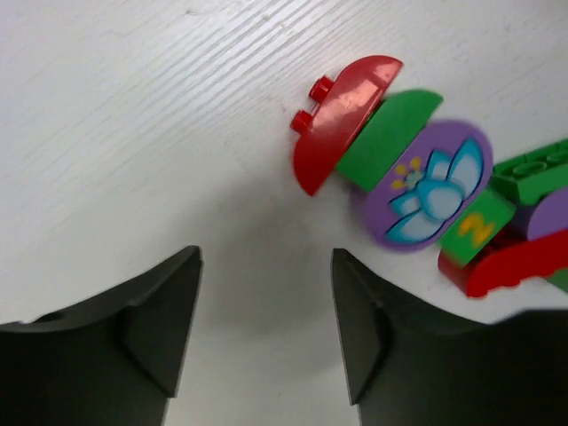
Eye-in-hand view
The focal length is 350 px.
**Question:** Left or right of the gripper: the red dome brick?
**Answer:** right

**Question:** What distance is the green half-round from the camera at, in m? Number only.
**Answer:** 0.14

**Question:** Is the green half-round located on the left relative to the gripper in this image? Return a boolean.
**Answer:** false

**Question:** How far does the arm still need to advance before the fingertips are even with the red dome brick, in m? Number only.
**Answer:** 0.04

